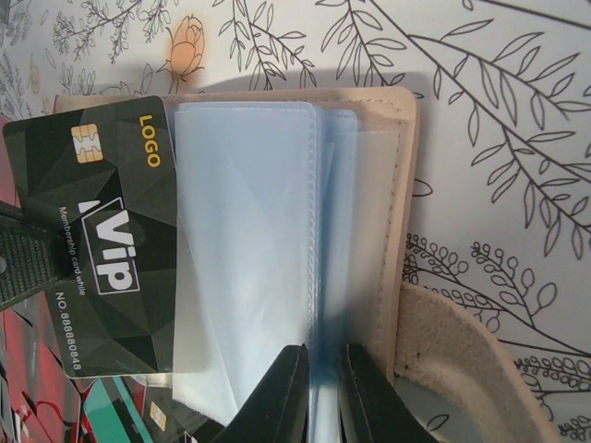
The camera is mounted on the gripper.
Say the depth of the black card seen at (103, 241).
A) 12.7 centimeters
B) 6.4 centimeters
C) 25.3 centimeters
A)
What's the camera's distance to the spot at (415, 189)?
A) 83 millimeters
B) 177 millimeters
A)
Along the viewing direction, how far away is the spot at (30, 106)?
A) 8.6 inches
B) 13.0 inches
A)
